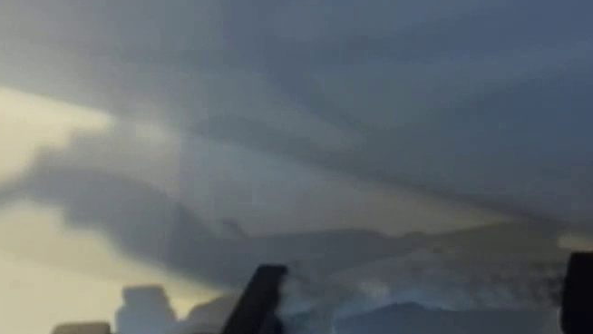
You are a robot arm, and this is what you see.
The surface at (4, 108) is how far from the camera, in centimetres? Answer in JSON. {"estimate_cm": 15.7}
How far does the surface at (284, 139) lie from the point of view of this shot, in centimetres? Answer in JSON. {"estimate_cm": 15.3}
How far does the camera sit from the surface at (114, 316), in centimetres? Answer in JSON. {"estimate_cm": 15.3}
